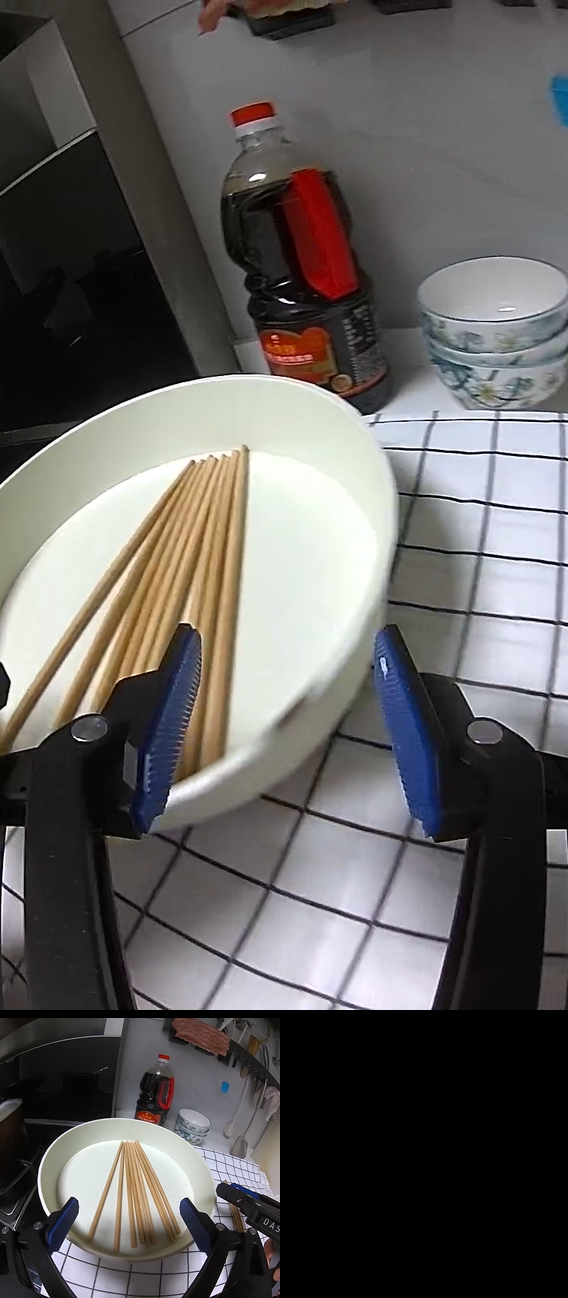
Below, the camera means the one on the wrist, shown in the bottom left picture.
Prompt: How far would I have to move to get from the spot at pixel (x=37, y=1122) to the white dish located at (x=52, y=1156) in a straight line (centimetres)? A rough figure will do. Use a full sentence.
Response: The spot at pixel (x=37, y=1122) and the white dish located at (x=52, y=1156) sit about 34 cm from each other.

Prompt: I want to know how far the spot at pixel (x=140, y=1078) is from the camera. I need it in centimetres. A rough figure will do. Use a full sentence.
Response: The spot at pixel (x=140, y=1078) lies at roughly 39 cm from the camera.

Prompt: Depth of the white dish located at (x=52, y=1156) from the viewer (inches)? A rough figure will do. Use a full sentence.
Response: From the lens, the white dish located at (x=52, y=1156) is about 7 in away.

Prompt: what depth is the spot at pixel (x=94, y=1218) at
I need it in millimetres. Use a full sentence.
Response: From the viewpoint of this photo, the spot at pixel (x=94, y=1218) is 169 mm away.

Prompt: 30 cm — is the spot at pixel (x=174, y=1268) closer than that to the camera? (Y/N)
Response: Y

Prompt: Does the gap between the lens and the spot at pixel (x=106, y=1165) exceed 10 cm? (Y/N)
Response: Y

